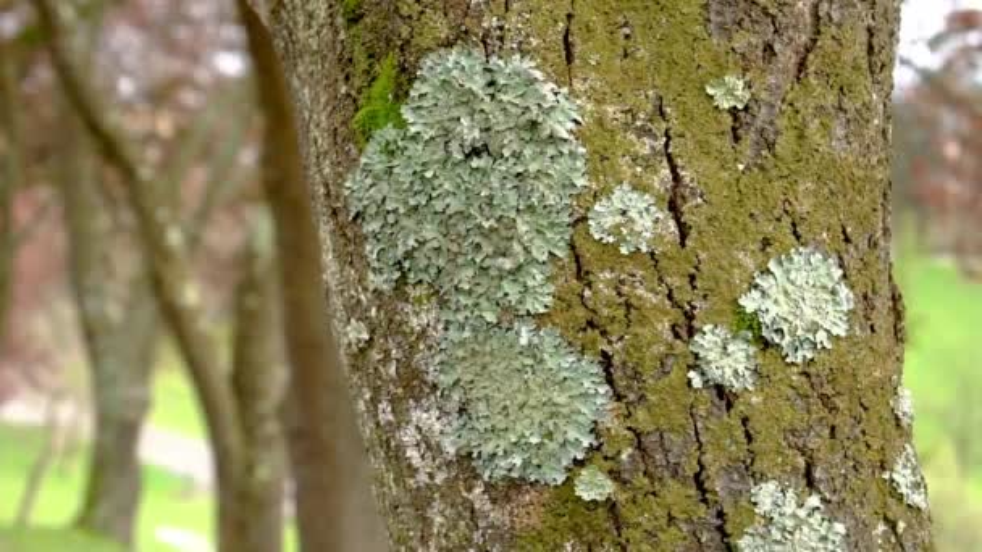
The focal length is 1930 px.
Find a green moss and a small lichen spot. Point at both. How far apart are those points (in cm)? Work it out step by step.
Green moss: at (380, 102), depth ≈ 93.3 cm
Small lichen spot: at (800, 302), depth ≈ 91.1 cm
Gap across the image ≈ 22.1 cm
Depth gap = 93.3 - 91.1 = 2.2 cm
Straight-line distance = √(gap across the image² + depth gap²) = √(22.1² + 2.2²) = 22.2 cm
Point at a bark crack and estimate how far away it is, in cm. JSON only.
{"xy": [675, 181], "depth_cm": 90.8}
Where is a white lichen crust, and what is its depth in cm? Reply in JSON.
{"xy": [472, 184], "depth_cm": 91.2}
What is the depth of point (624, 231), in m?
0.900
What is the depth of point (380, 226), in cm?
93.4
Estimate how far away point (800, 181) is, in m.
0.921
